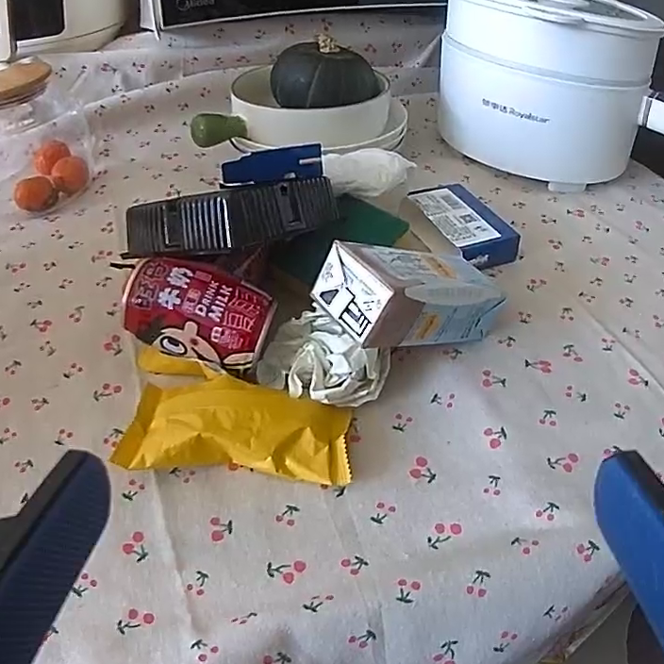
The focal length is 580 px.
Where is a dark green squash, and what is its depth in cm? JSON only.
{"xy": [320, 72], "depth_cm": 49.0}
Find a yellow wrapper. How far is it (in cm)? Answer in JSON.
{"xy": [215, 422], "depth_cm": 28.7}
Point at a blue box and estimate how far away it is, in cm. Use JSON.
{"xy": [477, 234], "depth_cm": 42.3}
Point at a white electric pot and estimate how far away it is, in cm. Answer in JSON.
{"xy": [545, 72], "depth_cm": 46.3}
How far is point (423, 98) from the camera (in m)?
0.68
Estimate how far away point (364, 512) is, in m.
0.28
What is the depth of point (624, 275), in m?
0.43
